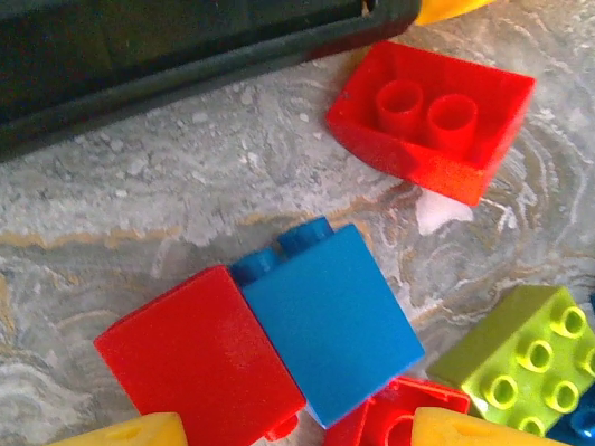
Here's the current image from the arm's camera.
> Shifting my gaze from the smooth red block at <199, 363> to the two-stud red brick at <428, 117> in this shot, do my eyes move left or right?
right
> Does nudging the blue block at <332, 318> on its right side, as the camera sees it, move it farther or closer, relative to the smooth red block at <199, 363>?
closer
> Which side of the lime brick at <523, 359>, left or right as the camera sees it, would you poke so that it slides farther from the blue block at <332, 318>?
left
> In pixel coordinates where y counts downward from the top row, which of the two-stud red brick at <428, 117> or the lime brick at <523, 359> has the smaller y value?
the two-stud red brick
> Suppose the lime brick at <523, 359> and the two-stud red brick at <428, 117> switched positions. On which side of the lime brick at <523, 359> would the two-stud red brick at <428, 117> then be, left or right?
right
